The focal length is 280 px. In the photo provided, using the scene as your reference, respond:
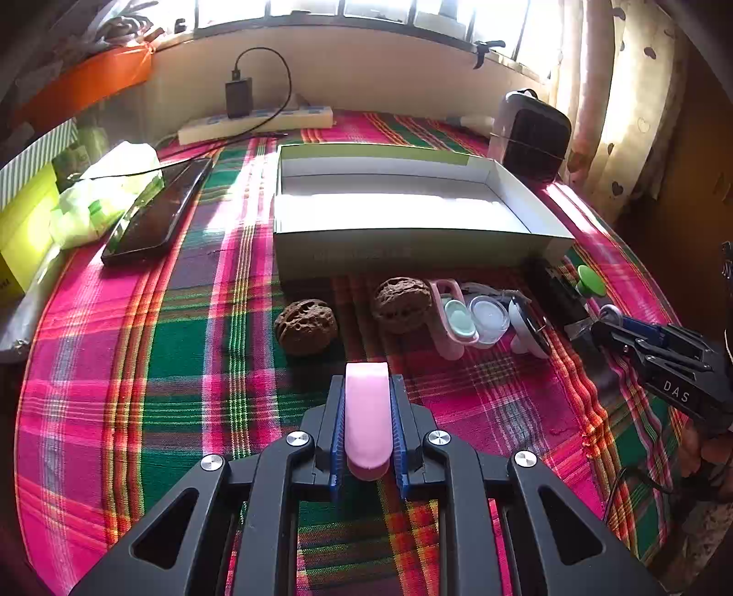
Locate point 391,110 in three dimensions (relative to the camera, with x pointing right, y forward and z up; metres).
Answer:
(0.052, 0.484, 0.423)

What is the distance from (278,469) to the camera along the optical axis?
0.201 ft

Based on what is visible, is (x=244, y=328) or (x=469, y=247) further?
(x=469, y=247)

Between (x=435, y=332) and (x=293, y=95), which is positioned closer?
(x=435, y=332)

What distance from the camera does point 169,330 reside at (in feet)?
0.444

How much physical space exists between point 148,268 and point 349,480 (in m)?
0.192

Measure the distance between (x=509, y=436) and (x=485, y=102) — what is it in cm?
68.9

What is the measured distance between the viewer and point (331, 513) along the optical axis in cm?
9.5

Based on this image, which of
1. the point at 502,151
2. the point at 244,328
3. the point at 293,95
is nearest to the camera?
the point at 244,328

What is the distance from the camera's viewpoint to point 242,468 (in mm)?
65

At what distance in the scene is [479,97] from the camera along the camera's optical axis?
1.545 ft

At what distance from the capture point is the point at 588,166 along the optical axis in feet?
1.268

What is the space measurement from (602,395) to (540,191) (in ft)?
1.085

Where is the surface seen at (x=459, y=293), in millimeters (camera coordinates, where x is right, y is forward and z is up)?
(52, 150, 10)

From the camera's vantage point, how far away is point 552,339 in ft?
0.543

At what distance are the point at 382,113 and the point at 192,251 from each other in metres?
0.497

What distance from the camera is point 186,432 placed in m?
0.105

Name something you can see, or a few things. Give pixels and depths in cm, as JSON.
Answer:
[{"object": "pink case", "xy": [367, 415], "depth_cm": 9.7}]
